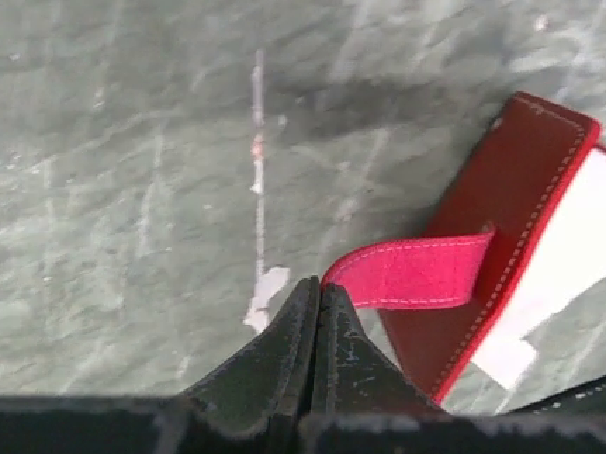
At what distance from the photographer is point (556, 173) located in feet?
0.633

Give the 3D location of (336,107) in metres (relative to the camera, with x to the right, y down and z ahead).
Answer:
(0.012, -0.042, 0.213)

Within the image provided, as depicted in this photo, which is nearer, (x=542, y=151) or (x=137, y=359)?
(x=542, y=151)

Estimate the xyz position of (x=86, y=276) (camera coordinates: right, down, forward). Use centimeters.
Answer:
(-7.1, 1.6, 20.7)

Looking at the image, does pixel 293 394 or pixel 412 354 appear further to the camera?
pixel 412 354

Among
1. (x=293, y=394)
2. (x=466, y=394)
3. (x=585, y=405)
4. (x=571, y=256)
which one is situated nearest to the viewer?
(x=293, y=394)

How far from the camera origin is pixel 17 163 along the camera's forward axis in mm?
182

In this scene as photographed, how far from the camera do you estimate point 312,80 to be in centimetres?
20.5

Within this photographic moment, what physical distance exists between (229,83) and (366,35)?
0.163 ft

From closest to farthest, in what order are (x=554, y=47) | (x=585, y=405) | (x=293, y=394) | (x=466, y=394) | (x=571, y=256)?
(x=293, y=394), (x=571, y=256), (x=554, y=47), (x=466, y=394), (x=585, y=405)

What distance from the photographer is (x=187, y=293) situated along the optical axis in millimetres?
226

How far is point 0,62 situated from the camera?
0.168 metres

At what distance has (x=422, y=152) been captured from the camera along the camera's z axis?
23.7 centimetres

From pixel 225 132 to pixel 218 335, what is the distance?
0.083m

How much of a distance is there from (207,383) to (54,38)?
123 mm

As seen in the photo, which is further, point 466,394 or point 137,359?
point 466,394

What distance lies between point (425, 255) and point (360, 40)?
0.256 ft

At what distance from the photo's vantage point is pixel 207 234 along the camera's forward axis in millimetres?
218

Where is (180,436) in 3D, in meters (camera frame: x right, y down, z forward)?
(-0.007, 0.012, 0.037)

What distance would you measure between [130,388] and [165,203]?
7.8 cm

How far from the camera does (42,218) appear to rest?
192 millimetres

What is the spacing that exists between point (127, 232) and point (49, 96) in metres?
0.050

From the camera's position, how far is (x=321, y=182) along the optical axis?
0.226 meters
